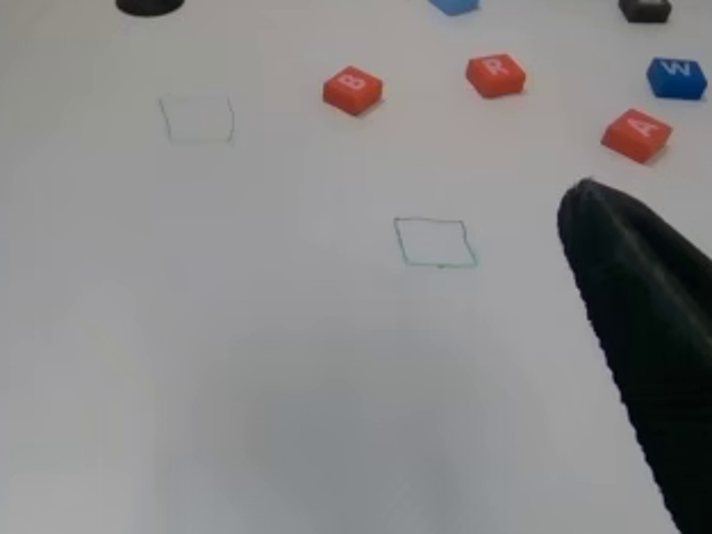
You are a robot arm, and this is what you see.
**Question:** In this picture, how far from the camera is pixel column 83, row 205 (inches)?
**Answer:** 16.6

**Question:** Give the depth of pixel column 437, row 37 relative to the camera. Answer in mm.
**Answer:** 592

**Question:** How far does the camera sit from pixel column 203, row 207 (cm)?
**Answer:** 43.5

